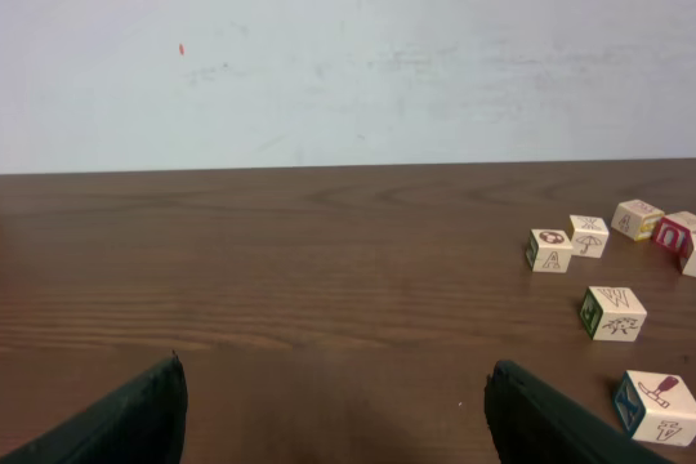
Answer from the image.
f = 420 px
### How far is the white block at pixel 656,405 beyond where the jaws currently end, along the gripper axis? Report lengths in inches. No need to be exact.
approx. 4 in

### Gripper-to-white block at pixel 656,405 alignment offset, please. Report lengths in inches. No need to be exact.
7 in right, 5 in down

